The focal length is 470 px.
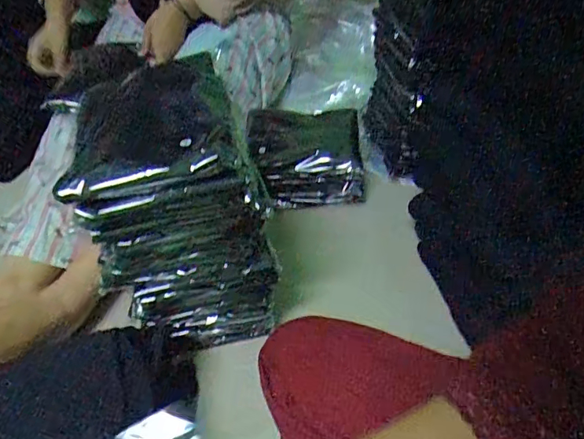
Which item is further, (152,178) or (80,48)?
(80,48)

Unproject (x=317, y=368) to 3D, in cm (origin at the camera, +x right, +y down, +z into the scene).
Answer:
(2.5, 15.0, 47.5)

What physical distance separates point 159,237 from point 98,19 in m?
0.724

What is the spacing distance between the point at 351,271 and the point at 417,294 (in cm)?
11.5

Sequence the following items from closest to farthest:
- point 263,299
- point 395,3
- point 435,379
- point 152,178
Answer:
1. point 152,178
2. point 435,379
3. point 395,3
4. point 263,299

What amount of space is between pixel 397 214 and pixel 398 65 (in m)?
0.236

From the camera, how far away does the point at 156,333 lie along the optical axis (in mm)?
596

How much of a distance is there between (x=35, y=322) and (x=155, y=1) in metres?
0.640

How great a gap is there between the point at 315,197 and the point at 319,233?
6.1 centimetres

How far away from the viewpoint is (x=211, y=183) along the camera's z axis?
427 millimetres

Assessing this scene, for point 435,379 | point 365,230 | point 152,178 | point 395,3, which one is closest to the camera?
point 152,178

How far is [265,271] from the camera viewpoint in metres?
0.561

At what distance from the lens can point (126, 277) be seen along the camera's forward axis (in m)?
0.515

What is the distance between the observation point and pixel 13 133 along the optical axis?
974 mm

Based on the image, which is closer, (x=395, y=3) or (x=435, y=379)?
(x=435, y=379)

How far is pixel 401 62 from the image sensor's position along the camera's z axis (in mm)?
715

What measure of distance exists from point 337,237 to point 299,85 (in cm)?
38.1

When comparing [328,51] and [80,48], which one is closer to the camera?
[80,48]

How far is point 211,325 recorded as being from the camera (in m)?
0.607

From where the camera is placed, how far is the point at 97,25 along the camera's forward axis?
98.3cm

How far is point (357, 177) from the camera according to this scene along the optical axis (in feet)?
2.520

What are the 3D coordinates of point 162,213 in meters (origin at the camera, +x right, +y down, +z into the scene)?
(-0.120, -0.005, 0.438)

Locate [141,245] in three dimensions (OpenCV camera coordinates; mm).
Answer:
(-148, 25, 466)
